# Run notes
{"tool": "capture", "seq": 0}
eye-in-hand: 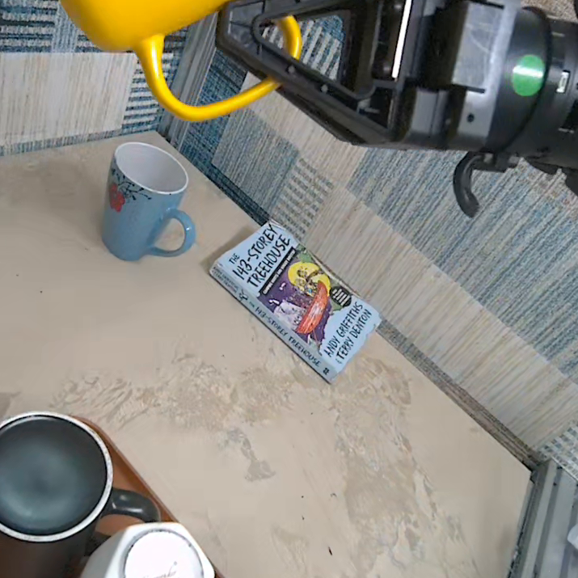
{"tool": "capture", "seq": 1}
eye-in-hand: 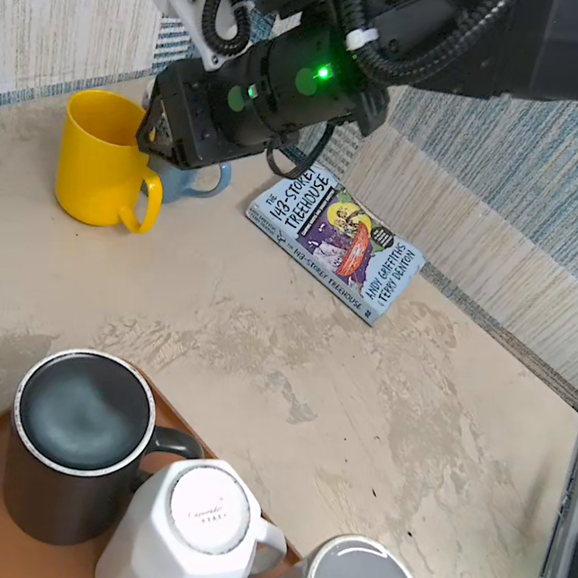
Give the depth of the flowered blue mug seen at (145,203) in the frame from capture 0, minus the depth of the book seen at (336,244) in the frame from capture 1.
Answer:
-3.5 inches
